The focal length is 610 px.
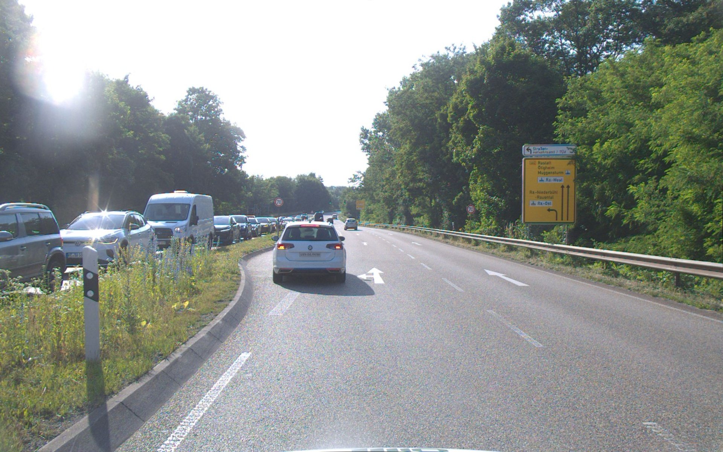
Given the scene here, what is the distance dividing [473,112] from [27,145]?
30190 millimetres

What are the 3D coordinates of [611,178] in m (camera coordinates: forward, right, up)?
(27.10, 10.86, 1.86)

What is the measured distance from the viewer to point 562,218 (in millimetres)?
28785

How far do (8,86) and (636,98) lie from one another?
32.3 metres

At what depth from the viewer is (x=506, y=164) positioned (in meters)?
37.7

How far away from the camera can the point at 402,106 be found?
58.8 m

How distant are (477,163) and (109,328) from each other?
114ft

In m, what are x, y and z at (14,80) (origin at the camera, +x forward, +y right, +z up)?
(32.72, -19.01, 7.26)

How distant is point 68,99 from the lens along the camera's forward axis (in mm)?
41000

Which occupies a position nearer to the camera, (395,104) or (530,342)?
(530,342)

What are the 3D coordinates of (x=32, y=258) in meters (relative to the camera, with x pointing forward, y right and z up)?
(11.18, -6.16, -0.63)

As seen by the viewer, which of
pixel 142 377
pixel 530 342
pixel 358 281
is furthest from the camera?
pixel 358 281

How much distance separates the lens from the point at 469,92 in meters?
40.1

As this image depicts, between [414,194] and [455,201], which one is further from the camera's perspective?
[414,194]

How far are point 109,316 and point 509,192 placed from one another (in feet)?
116

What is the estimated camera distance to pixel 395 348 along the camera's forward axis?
7268 mm

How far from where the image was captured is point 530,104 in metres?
37.9

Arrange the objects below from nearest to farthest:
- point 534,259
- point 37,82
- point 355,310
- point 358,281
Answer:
point 355,310
point 358,281
point 534,259
point 37,82

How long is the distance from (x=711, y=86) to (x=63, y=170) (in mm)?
40161

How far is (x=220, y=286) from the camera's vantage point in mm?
11699

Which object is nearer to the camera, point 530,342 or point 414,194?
point 530,342

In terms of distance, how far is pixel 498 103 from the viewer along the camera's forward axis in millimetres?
39591

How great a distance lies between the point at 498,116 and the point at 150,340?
35.6 meters
